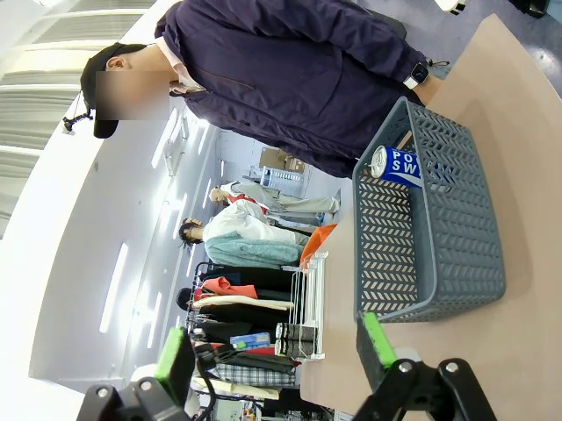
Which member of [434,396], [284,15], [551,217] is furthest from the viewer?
[284,15]

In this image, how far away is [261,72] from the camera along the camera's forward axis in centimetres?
66.5

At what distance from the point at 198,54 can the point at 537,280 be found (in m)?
0.773

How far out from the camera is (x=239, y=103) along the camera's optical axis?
74.9cm

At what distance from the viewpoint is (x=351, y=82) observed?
2.190 ft

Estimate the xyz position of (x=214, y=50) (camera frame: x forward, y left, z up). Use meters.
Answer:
(0.643, 0.139, 0.383)

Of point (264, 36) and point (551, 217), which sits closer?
point (551, 217)

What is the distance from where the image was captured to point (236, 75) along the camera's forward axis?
0.676 metres

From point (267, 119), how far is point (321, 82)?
0.547 ft

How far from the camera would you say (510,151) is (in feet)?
1.343

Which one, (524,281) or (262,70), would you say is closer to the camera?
(524,281)

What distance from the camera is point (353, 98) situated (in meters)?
0.685

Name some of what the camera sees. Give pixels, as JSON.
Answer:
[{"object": "basket", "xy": [473, 254]}]

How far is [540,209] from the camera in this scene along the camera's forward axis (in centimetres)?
33.3

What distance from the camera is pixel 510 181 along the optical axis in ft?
1.330

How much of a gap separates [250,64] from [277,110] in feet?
0.411

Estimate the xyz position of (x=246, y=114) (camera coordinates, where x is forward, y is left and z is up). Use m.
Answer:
(0.762, 0.074, 0.263)

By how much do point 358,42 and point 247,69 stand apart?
0.831 ft
